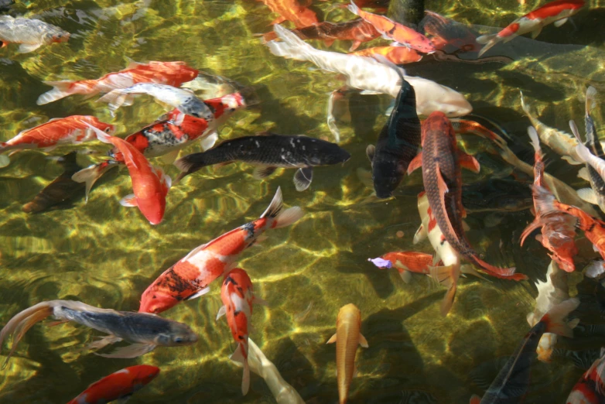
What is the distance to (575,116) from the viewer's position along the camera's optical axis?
4.75 meters

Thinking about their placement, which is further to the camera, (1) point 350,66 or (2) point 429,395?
(1) point 350,66

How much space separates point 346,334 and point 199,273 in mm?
1238

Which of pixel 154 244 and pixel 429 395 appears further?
pixel 154 244

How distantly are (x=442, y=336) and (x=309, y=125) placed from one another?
258cm

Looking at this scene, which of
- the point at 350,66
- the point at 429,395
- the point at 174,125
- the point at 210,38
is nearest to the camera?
the point at 429,395

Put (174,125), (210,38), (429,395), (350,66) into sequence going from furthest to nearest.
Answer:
(210,38) → (350,66) → (174,125) → (429,395)

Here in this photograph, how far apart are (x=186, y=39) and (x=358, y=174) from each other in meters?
3.24

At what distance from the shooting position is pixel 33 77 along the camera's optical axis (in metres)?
5.70

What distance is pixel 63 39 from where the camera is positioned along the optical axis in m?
5.63

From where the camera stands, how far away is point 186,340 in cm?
312

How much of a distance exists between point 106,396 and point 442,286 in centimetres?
280

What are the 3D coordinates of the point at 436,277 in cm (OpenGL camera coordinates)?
(103, -58, -341)

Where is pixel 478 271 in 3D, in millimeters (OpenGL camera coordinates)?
(1518, -597, -3846)

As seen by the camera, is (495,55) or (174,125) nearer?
(174,125)

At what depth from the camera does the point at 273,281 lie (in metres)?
4.11

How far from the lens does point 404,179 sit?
446 centimetres

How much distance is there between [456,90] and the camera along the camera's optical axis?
5.04 meters

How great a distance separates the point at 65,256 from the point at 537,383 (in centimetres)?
433

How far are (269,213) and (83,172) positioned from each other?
1.83m

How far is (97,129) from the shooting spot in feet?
12.0

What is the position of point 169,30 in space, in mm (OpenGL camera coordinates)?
(-1829, 2363, -6148)

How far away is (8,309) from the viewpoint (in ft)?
13.3
